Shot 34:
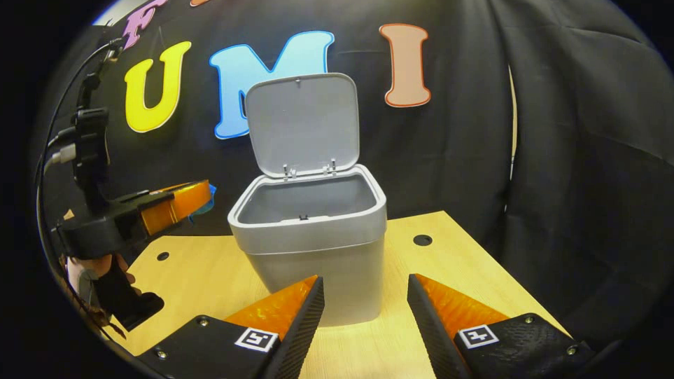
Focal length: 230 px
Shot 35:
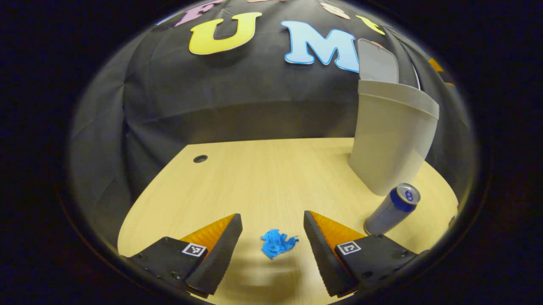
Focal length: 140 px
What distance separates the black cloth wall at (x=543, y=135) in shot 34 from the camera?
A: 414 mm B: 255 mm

A

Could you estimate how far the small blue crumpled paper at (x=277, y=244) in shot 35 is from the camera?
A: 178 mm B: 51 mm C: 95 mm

A

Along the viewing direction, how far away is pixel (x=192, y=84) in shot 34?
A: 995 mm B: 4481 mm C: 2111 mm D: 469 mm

D

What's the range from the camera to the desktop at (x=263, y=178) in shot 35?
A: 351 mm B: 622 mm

A

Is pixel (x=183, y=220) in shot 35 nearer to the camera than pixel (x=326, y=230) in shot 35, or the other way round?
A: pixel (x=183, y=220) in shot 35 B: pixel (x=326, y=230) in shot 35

B

